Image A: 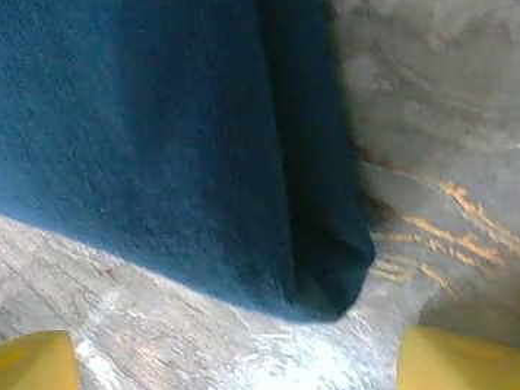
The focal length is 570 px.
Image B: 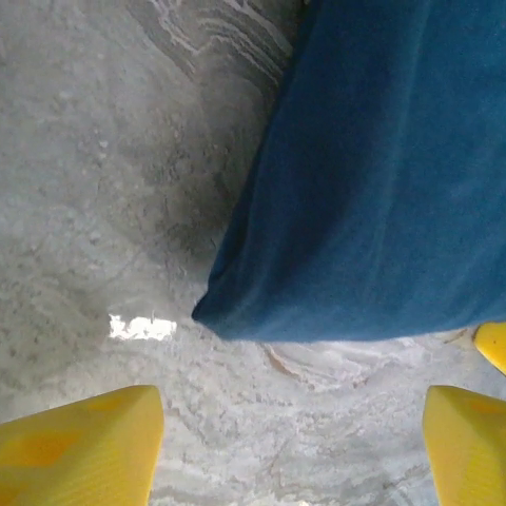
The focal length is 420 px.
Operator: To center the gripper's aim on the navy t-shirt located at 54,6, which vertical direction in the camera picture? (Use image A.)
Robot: Up
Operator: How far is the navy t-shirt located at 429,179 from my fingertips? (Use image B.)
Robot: Roughly 82 mm
